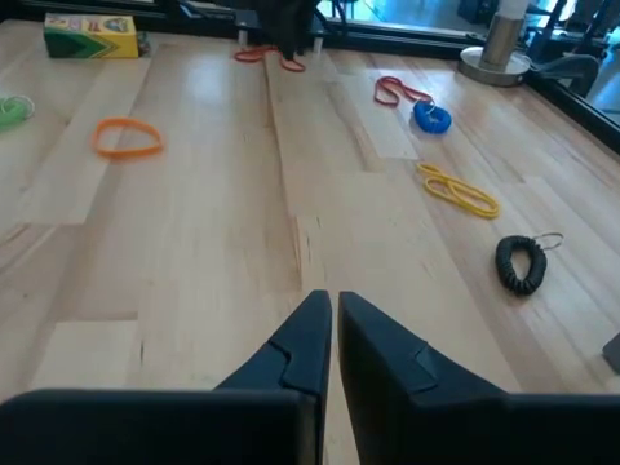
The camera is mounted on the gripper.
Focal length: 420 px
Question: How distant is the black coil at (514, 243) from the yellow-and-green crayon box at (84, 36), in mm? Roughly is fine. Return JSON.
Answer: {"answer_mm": 489}

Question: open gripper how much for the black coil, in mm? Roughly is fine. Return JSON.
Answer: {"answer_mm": 36}

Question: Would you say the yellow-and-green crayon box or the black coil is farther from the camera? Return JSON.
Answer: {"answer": "yellow-and-green crayon box"}

